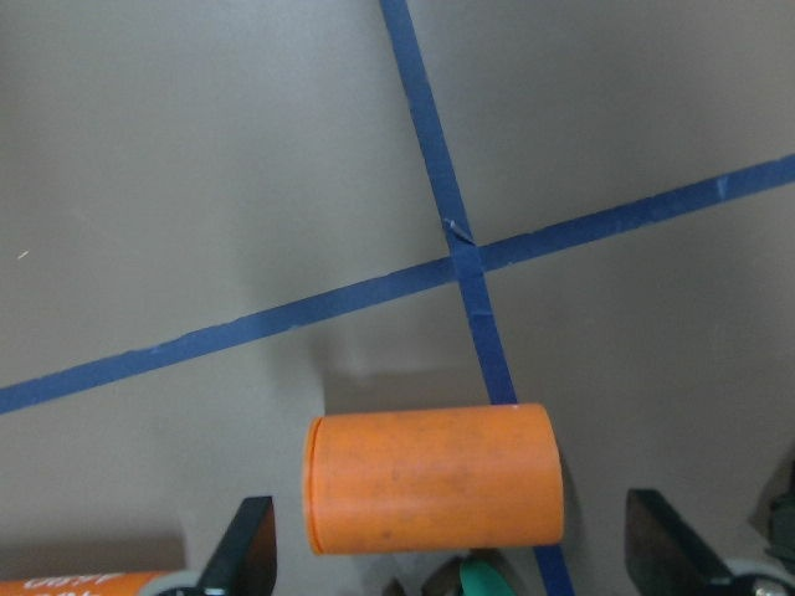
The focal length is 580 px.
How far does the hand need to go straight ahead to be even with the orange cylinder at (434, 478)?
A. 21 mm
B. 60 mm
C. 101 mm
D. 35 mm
A.
